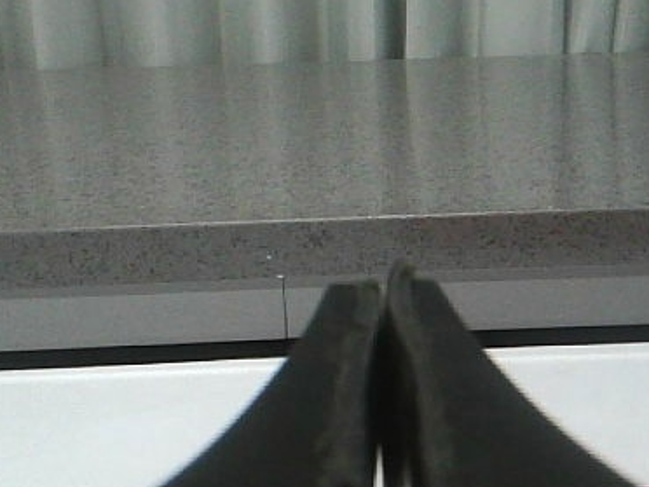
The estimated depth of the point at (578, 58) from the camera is 105.6 centimetres.
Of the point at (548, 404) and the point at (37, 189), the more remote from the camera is the point at (37, 189).
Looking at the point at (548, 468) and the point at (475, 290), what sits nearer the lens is the point at (548, 468).
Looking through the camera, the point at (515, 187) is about 60.0 centimetres away.
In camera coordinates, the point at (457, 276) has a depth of 57.4 centimetres.
